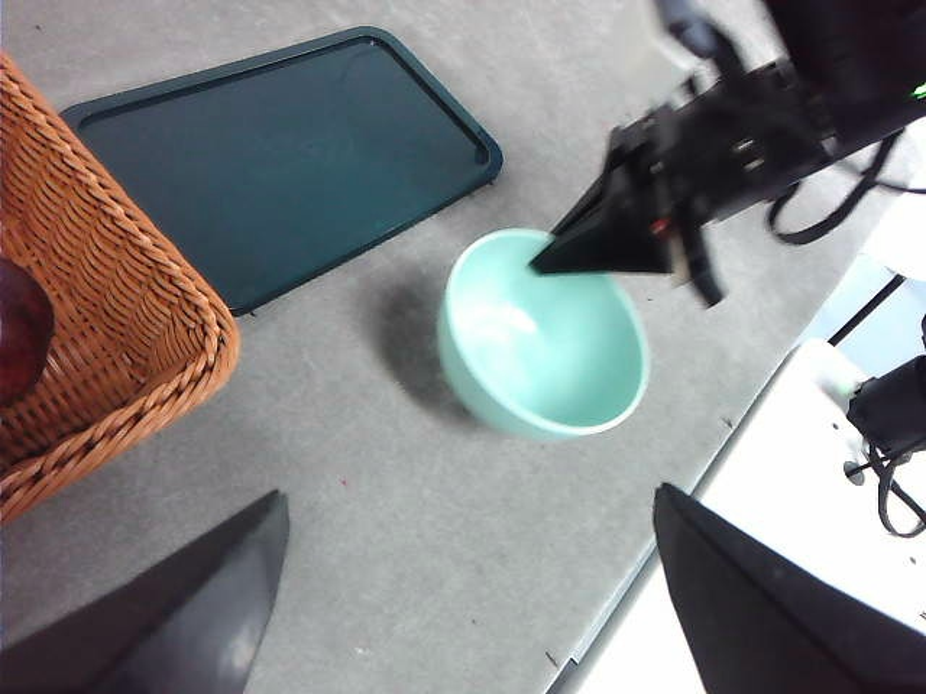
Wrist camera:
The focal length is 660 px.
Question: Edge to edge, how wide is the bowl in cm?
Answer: 12.0cm

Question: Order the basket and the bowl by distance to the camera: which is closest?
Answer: the basket

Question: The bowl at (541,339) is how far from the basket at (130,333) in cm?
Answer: 23.0cm

